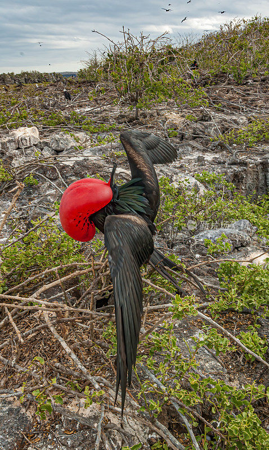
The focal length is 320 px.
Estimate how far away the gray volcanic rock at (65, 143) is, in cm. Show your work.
Endpoints: (50, 143), (77, 143)
Real size ≈ 31.3 cm
Size in pixels = 77 − 50 = 27 px
Depth = focal length × real size / size in pixels = 320 × 31.3 / 27 = 371.0 cm
